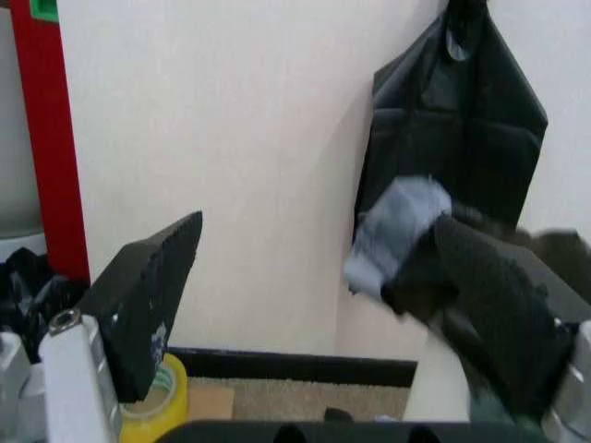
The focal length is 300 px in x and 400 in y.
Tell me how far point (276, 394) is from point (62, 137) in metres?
0.598

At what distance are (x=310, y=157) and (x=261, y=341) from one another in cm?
30.6

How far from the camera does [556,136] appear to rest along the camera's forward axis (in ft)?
1.780

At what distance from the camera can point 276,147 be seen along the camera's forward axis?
51.5cm

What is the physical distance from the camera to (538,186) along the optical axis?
568 mm

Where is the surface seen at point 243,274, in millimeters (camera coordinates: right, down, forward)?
(-100, 71, 577)

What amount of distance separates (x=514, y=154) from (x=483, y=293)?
495 millimetres

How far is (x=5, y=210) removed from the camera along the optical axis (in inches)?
27.58

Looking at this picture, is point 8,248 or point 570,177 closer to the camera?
point 570,177

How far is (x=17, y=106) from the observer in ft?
2.109

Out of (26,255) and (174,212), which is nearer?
(174,212)

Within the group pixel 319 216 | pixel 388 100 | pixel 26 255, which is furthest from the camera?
pixel 26 255

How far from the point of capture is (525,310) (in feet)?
0.262

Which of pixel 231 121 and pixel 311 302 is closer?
pixel 231 121

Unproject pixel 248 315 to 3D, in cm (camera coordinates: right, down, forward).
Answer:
(-9.3, 13.6, 60.4)

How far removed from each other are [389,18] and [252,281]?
0.418 metres

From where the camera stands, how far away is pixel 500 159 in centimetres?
48.7

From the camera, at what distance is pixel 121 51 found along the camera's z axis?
456 mm

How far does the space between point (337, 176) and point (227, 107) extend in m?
0.209

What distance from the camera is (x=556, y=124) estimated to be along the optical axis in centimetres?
53.7

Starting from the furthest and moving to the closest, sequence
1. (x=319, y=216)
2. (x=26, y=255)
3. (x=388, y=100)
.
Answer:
(x=26, y=255) > (x=319, y=216) > (x=388, y=100)

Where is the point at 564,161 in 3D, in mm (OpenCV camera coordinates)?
(506, -90, 557)

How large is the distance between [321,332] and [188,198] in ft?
1.098
